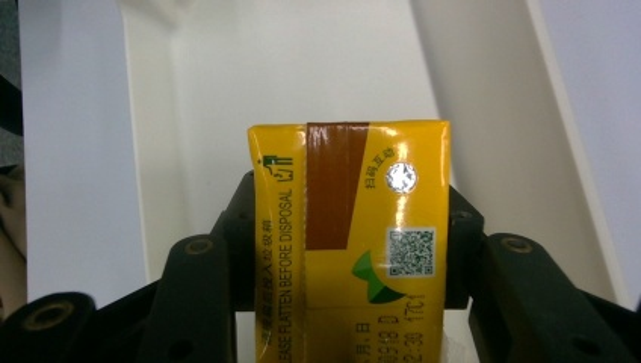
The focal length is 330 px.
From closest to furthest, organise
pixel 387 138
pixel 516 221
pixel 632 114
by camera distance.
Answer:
1. pixel 387 138
2. pixel 516 221
3. pixel 632 114

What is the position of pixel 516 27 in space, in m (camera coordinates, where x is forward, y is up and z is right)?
(0.140, 0.066, 0.084)

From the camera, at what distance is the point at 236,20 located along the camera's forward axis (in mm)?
227

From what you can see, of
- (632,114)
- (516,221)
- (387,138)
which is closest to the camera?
(387,138)

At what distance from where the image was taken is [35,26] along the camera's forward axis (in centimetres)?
24.2

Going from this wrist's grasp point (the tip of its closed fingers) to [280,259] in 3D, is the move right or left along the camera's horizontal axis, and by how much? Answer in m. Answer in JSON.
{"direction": "left", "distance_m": 0.018}

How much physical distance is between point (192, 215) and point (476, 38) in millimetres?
192

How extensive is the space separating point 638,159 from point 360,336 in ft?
0.75

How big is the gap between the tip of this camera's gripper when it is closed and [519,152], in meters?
0.10

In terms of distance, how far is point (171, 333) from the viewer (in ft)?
0.16

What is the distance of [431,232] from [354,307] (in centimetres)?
2.4

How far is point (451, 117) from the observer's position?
0.663ft

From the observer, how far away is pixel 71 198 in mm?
220

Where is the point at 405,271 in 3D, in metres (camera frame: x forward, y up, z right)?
(0.074, -0.020, 0.019)

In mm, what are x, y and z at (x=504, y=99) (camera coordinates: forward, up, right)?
(155, 39, 88)

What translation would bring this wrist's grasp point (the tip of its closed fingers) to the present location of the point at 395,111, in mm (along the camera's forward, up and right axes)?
(98, 51, 39)

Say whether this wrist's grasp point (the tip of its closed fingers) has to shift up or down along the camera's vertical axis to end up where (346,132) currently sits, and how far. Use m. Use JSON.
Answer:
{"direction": "up", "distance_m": 0.017}

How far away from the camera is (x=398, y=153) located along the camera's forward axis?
0.238ft

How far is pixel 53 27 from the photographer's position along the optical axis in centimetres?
24.0

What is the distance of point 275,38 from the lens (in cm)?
22.3

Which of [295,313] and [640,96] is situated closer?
[295,313]

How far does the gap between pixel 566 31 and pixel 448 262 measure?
0.741 feet

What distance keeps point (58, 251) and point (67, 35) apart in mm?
155

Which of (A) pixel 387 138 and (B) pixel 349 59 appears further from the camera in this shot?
(B) pixel 349 59

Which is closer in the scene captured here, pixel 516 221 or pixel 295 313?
pixel 295 313

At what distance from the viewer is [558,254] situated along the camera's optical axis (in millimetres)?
139

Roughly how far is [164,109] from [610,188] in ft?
0.93
